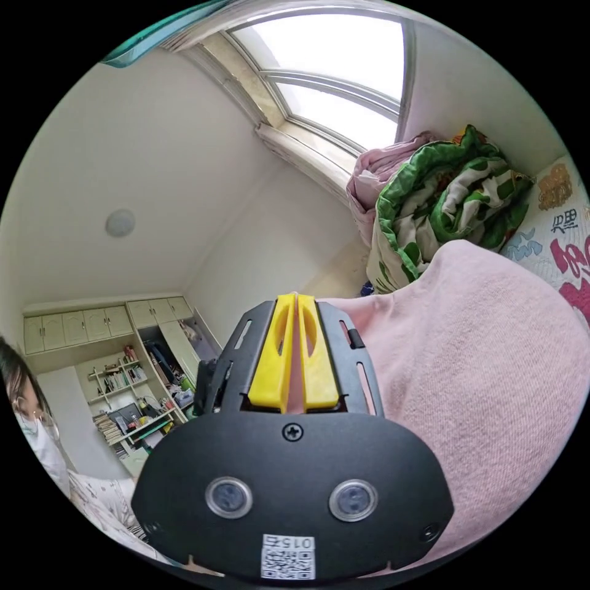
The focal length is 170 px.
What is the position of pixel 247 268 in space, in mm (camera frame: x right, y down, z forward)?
(-1109, -800, 4273)

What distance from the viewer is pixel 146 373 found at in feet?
10.61

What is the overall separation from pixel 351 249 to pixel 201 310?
176.77 inches

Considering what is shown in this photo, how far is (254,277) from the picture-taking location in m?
4.23

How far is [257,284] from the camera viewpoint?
422.0 cm

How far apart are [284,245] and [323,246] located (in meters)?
0.90

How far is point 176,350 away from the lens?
3900 millimetres

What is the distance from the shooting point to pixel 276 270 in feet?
13.16

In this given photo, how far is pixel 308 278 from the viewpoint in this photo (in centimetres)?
375.7

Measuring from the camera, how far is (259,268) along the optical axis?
164.29 inches

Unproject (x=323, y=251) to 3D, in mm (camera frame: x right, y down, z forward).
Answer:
(678, -1039, 3584)

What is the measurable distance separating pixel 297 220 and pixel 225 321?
3264 mm

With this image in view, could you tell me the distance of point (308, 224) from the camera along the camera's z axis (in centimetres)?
364.0

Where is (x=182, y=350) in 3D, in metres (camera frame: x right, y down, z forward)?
(-2.962, 1.352, 4.032)

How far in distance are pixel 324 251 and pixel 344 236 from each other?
0.52 metres

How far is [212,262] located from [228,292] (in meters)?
1.06

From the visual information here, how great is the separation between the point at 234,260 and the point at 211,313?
5.595ft

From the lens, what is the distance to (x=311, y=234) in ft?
11.93
